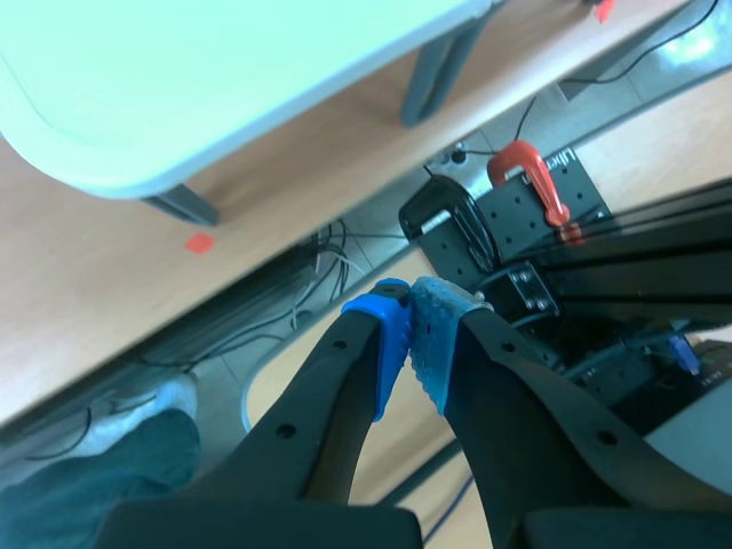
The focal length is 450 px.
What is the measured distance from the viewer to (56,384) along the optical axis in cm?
43.7

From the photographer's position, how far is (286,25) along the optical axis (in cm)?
23.6

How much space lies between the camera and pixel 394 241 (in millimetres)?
1157

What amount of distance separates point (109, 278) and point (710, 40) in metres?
1.618

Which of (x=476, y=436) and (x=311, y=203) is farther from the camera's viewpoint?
(x=311, y=203)

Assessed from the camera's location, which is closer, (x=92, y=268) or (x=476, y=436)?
(x=476, y=436)

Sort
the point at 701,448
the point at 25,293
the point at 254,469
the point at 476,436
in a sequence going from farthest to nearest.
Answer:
the point at 25,293, the point at 701,448, the point at 476,436, the point at 254,469

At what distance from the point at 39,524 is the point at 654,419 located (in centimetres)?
82.1

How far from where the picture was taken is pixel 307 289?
1172 millimetres

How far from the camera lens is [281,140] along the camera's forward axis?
0.459 m

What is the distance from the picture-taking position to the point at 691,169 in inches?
19.25

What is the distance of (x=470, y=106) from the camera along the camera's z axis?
482mm

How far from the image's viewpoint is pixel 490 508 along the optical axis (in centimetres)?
9.1

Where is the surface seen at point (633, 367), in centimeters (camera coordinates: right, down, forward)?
(27.4, 8.7, 46.5)

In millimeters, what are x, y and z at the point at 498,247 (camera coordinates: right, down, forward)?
(130, -37, 454)

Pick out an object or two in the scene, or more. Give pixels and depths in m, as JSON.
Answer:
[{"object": "desk", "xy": [173, 93], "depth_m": 0.230}, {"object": "orange clamp", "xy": [547, 191], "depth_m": 0.450}]

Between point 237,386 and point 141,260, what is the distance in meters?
0.765

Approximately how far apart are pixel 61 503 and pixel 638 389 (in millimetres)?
832
